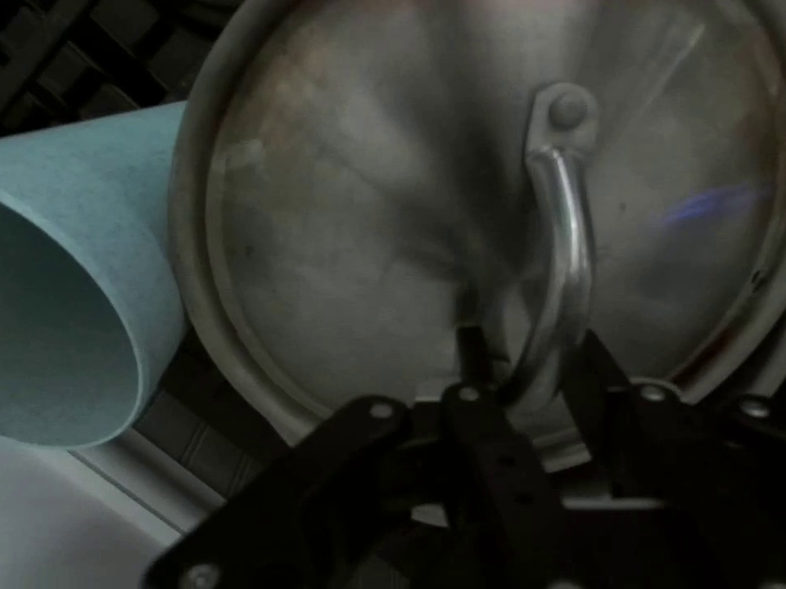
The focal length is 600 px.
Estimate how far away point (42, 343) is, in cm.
19.8
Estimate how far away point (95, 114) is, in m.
0.29
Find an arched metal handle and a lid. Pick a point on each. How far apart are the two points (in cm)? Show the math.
Arched metal handle: pixel (562, 125), depth ≈ 15.0 cm
Lid: pixel (362, 207), depth ≈ 16.2 cm
Difference in the image plane ≈ 5.4 cm
Depth difference = 16.2 - 15.0 = 1.2 cm
Total distance = √(difference in the image plane² + depth difference²) = √(5.4² + 1.2²) = 5.5 cm
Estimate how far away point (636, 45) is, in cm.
14.8
